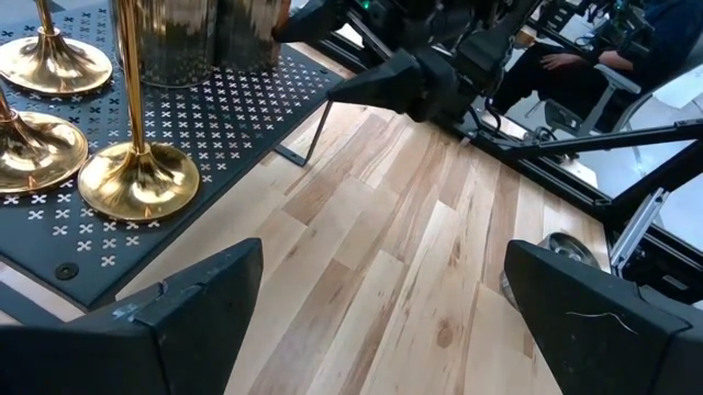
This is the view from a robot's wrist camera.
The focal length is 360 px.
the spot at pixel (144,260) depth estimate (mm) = 201
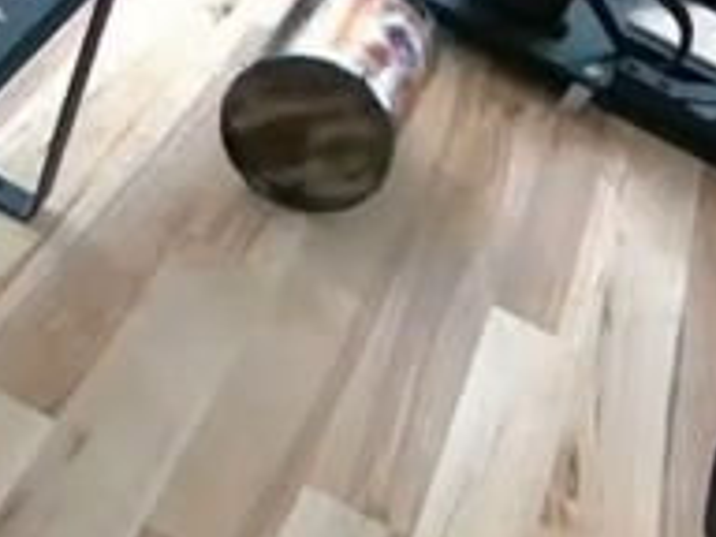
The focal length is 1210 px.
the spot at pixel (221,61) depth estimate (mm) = 610
